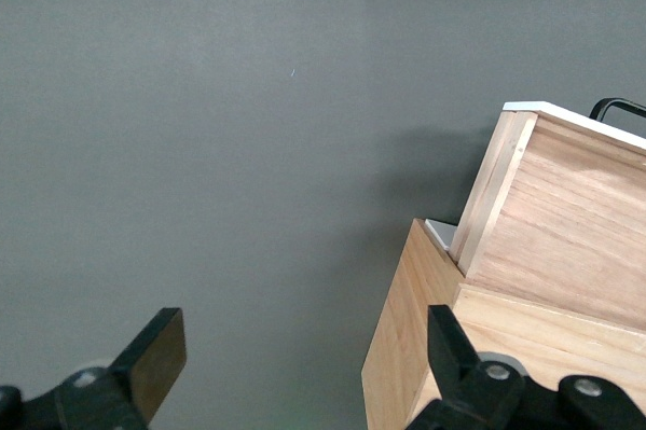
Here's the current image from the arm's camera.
Measured along the approach axis, the fingertips are short of the handle at pixel (x=622, y=103) by 253mm.
In the left-right direction, the handle at pixel (x=622, y=103) is displaced from the claw by 293mm right.
In the gripper's frame, the handle at pixel (x=622, y=103)'s up/down displacement from the approach line is 111mm up.
